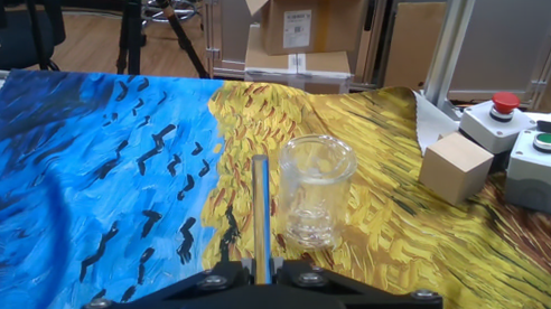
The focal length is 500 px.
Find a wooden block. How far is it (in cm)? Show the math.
Position in the image: (458, 160)
Endpoints: (425, 150), (482, 185)
Apparent span = √((482 - 425)² + (185 - 150)²) = 67 px
Physical span ≈ 8.9 cm
Depth = focal length × physical span / apparent span = 500 × 8.9 / 67 = 66.4 cm
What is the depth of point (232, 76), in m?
2.342
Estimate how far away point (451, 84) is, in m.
2.141
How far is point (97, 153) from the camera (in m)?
0.695
